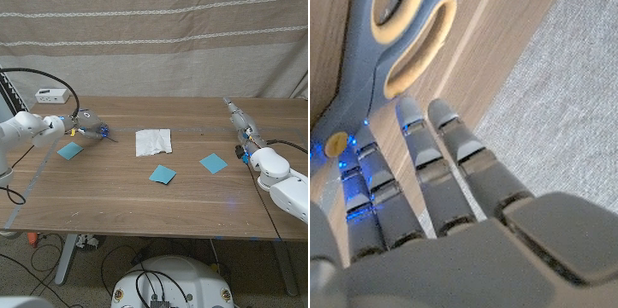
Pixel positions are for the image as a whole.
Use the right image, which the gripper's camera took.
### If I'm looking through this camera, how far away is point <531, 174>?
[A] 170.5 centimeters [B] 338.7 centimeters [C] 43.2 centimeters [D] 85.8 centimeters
[C] 43.2 centimeters

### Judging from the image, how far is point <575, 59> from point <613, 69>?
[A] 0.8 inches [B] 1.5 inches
[B] 1.5 inches

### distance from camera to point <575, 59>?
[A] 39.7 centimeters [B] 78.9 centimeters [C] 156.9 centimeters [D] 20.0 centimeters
[A] 39.7 centimeters

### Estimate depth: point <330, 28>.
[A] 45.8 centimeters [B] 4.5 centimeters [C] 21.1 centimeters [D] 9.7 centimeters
[D] 9.7 centimeters

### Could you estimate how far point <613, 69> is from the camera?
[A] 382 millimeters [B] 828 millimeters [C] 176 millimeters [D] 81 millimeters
[A] 382 millimeters

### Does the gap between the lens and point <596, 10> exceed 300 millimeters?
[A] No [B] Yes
[B] Yes

